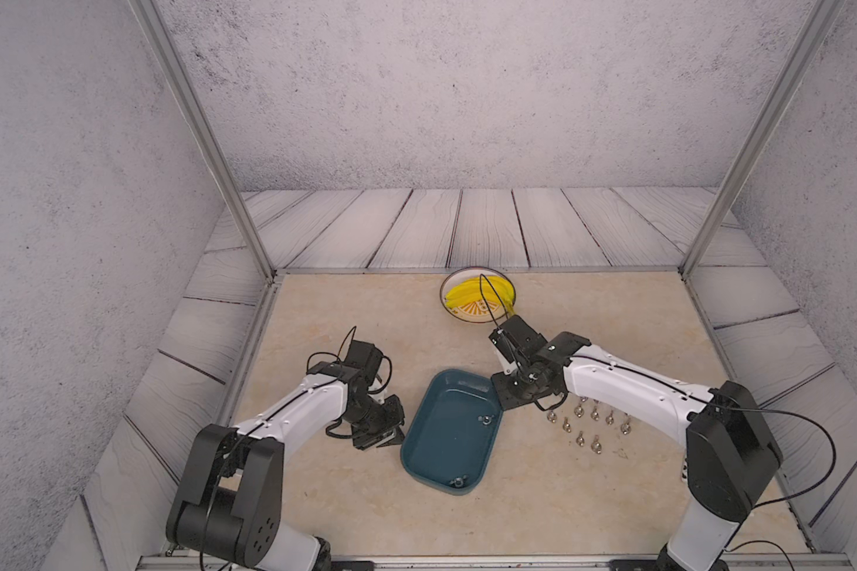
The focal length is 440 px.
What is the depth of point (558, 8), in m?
0.796
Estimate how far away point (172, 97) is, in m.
0.873
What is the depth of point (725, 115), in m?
0.942
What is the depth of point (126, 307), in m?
0.735
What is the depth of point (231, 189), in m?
1.043
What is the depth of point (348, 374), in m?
0.663
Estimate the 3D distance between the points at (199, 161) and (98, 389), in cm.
52.9
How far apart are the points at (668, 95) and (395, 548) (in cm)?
103.2
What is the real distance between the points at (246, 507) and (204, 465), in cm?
6.4
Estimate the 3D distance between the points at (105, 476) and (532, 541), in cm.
70.9
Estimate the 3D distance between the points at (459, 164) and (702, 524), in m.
0.821
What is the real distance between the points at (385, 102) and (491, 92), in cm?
22.1
